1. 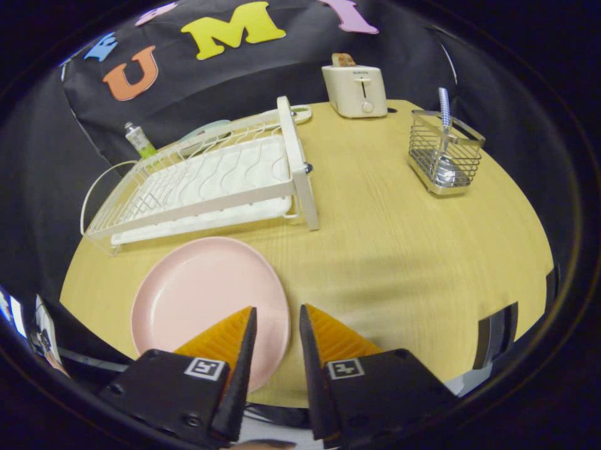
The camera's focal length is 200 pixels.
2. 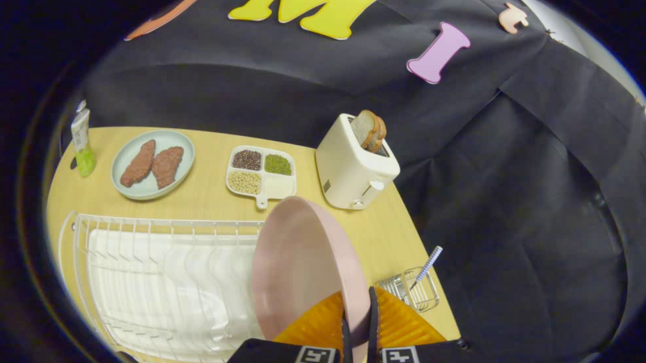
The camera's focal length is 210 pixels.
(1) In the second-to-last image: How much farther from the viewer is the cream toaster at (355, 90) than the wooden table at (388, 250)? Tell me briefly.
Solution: 0.142 metres, approximately.
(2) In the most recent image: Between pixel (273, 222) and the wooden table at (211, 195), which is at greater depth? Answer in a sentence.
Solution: The wooden table at (211, 195) lies farther out.
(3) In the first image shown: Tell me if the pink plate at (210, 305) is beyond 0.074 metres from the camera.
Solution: yes
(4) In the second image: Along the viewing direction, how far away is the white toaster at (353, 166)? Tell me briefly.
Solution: 0.428 metres from the camera.
